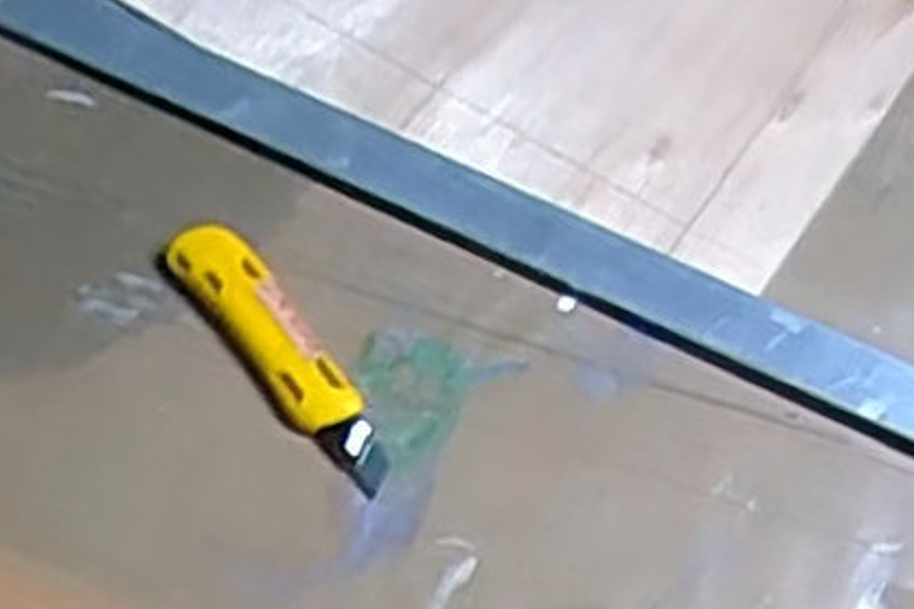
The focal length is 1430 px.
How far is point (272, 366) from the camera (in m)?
0.686
